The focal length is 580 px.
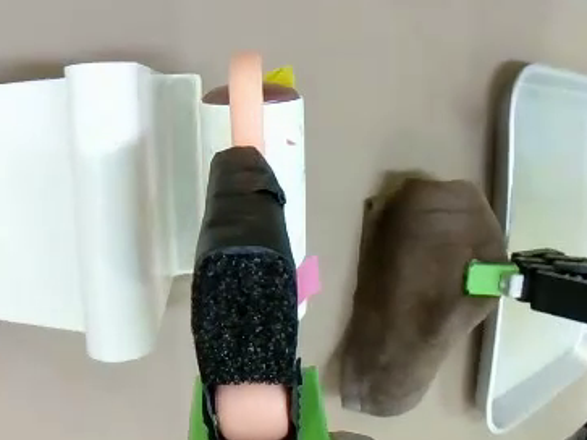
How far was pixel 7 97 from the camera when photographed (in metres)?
0.210

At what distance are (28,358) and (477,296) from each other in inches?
11.64

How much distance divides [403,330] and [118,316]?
0.241 meters

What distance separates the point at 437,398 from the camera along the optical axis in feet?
1.681

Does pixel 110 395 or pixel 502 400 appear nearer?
pixel 110 395

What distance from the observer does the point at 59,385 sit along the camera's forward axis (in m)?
0.284

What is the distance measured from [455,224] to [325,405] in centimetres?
16.2

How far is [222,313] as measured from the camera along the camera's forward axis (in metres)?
0.097

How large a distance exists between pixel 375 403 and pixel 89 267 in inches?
10.43

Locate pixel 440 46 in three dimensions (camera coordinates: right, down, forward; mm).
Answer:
(117, -138, 440)

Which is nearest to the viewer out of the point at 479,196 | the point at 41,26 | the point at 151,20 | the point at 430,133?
the point at 41,26

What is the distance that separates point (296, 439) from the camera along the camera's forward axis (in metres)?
0.110

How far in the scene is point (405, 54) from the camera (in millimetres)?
414

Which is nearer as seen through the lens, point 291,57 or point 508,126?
point 291,57

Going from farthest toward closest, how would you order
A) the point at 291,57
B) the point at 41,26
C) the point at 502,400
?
the point at 502,400 > the point at 291,57 > the point at 41,26

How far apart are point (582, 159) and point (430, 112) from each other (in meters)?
0.310

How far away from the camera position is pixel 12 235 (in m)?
0.221

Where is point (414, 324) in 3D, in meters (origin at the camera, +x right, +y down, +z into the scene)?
(0.085, 0.071, 0.394)

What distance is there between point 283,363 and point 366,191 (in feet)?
1.030

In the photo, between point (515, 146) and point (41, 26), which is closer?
point (41, 26)

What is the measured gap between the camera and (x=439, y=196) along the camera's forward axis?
393mm

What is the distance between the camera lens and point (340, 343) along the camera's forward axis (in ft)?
1.361

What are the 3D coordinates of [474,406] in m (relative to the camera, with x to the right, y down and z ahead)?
(0.189, 0.189, 0.562)
